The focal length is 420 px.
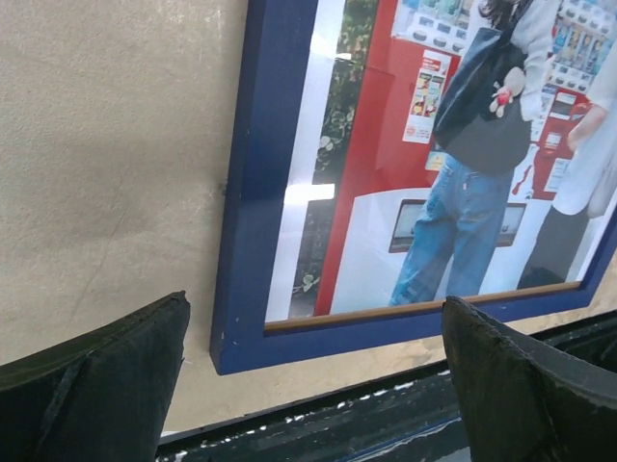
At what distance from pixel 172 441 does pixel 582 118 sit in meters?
0.325

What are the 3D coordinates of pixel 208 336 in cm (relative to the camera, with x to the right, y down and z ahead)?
(-5.1, 5.4, 21.5)

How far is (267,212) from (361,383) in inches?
6.64

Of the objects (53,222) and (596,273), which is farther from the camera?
(596,273)

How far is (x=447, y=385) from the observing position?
0.345 meters

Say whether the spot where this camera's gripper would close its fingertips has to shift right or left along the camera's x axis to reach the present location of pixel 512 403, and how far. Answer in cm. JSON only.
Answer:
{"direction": "right", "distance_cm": 4.2}

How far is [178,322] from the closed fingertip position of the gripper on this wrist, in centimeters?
4.6

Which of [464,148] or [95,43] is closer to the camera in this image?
[95,43]

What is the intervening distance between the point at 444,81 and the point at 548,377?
0.167 meters

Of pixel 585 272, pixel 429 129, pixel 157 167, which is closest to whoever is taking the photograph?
pixel 157 167

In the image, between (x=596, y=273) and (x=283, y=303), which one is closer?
(x=283, y=303)

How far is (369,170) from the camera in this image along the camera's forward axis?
0.676ft

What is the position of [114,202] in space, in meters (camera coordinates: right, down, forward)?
(-0.077, -0.011, 0.170)

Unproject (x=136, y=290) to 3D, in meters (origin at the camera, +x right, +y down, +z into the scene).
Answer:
(-0.076, 0.026, 0.189)

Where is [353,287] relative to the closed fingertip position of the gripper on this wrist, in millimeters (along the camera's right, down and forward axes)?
(23, 6, 86)

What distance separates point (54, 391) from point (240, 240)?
4.40 inches

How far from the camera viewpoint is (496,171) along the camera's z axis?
0.810 ft

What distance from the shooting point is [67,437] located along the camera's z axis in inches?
3.24

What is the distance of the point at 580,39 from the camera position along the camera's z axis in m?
0.231

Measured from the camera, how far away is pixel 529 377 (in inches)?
3.13

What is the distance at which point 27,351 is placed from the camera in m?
0.179

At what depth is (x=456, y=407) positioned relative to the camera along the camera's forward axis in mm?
367

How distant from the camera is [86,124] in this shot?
0.155 m

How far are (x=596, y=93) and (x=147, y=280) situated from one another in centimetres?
29.1

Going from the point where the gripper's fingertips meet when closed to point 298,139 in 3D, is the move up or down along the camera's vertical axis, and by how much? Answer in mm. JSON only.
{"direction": "up", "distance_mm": 66}

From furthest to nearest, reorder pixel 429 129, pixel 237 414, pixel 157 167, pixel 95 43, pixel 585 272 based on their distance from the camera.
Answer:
pixel 585 272 > pixel 237 414 > pixel 429 129 > pixel 157 167 > pixel 95 43

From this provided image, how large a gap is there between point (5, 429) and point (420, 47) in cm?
19.7
